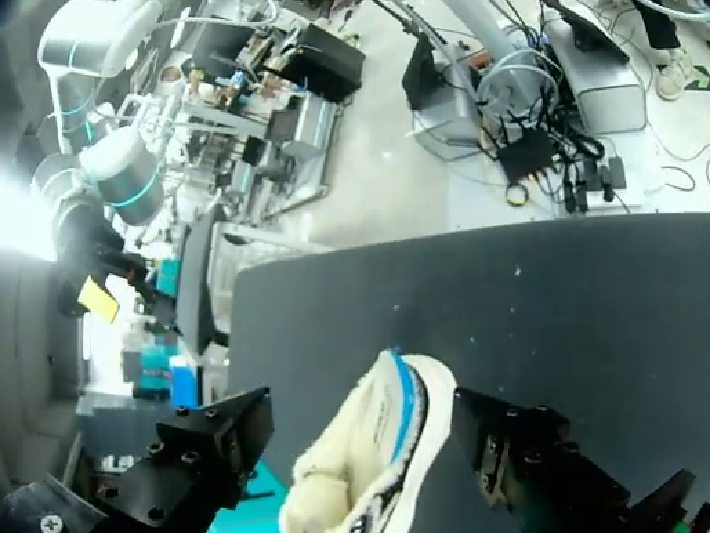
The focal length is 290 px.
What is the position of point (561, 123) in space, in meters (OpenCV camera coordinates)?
(0.645, -0.478, 0.677)

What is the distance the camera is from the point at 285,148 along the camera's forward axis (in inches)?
74.03

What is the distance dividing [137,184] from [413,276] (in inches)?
17.40

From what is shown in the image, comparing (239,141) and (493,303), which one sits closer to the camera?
(493,303)

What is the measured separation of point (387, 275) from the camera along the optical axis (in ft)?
0.980

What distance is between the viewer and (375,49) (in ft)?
6.072

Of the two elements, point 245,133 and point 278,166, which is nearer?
point 245,133

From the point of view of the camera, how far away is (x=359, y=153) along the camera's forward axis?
168.1cm

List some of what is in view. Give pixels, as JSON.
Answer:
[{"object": "shoe", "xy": [373, 471]}]

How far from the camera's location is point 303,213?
2.076 meters

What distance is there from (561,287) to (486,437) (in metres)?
0.140

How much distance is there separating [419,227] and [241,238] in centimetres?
85.9

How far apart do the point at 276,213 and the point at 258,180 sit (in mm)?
960

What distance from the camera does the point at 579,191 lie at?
618mm

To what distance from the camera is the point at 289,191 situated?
2.182 metres

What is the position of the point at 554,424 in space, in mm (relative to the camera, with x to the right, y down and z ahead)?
(64, 49, 67)

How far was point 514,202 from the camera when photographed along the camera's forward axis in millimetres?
831

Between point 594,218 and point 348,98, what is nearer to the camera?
point 594,218
